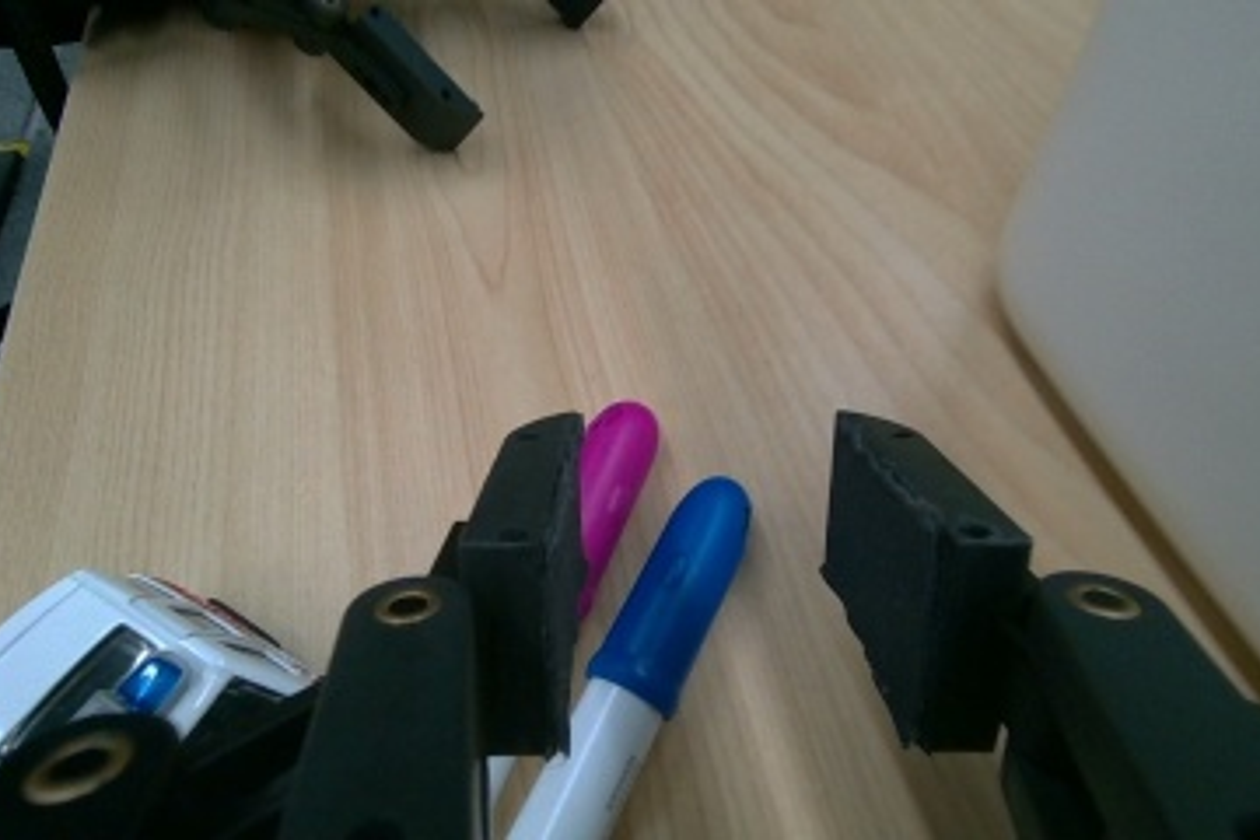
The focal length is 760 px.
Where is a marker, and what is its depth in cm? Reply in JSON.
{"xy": [642, 663], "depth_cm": 13.0}
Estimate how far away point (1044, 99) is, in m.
0.246
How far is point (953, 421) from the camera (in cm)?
17.6
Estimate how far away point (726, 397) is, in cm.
18.0
